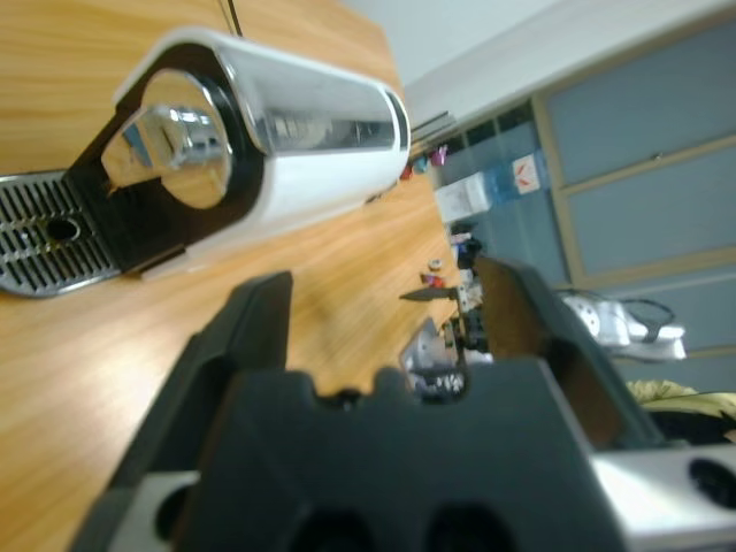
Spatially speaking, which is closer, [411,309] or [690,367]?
[411,309]

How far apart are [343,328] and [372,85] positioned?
0.35m

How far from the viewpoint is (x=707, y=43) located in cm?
171.0

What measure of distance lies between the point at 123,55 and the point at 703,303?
9.399ft

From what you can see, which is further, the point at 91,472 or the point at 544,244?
the point at 544,244

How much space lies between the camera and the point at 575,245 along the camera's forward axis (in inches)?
89.56

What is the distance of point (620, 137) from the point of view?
79.34 inches

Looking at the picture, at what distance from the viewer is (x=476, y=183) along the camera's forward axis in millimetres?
2329

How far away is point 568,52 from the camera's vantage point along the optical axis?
6.153ft

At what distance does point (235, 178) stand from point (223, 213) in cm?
2.5

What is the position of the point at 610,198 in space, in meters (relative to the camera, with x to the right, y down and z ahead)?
(1.458, -0.621, 2.116)

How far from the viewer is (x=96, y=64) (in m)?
0.30

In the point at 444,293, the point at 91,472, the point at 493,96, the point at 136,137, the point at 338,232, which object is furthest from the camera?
the point at 493,96

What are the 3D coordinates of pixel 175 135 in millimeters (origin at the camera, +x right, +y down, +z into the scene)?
(-94, -77, 160)

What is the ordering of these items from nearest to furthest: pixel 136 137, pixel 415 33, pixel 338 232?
pixel 136 137
pixel 338 232
pixel 415 33

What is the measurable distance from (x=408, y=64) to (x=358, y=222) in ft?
6.54

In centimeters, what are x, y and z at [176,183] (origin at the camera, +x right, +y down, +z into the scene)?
(-10.8, -6.2, 18.5)

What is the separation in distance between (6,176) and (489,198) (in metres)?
2.45

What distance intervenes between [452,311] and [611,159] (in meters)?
1.87

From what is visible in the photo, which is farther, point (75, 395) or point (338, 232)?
point (338, 232)

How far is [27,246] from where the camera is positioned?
0.730 ft

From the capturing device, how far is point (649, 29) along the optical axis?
66.78 inches

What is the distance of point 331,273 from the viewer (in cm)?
54.1
